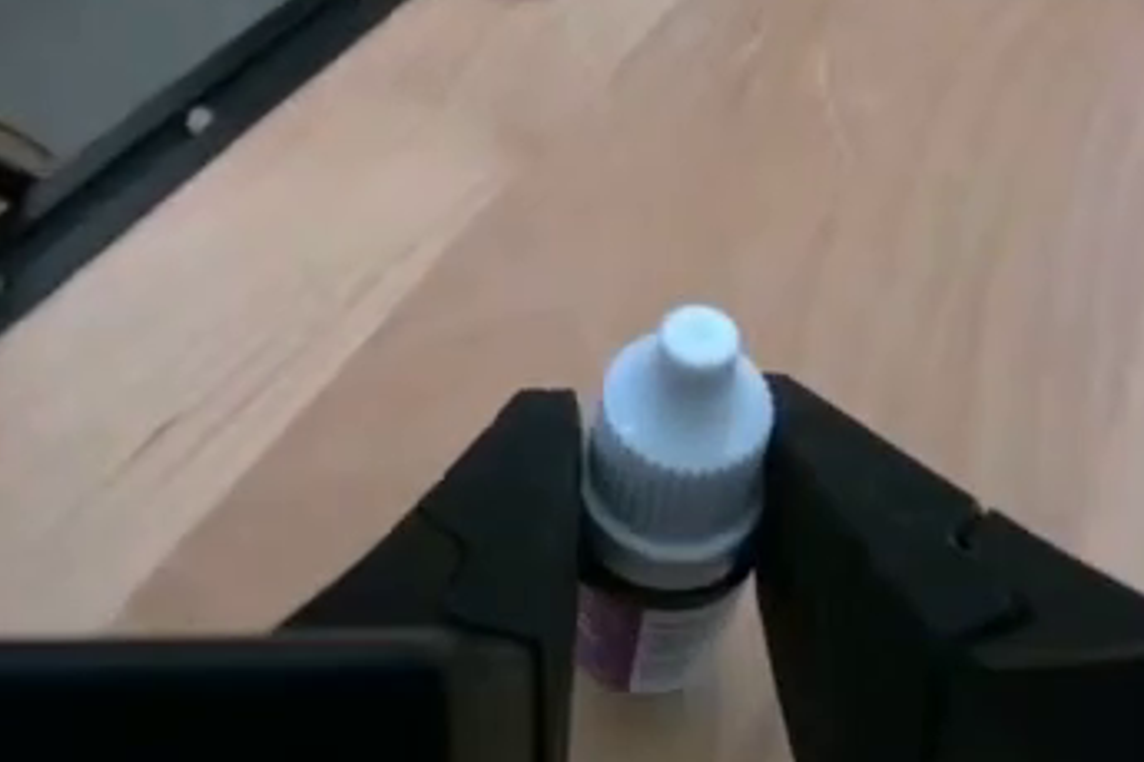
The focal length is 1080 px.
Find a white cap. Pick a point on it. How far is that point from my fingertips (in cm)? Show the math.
Where the fingertips would meet: at (660, 416), depth: about 10.9 cm
White cap: at (678, 438), depth: about 8.6 cm
Ahead = object depth - fingertip depth = 8.6 - 10.9 = -2.3 cm
Right of the fingertips: about -0.1 cm
Down from the fingertips: about -0.2 cm
Straight-line distance = sqrt(ahead^2 + right^2 + down^2) = sqrt((-2.3)^2 + (-0.1)^2 + (-0.2)^2) = 2.3 cm
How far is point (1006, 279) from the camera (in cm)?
16.0
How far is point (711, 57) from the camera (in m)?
0.20
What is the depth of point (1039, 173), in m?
0.18
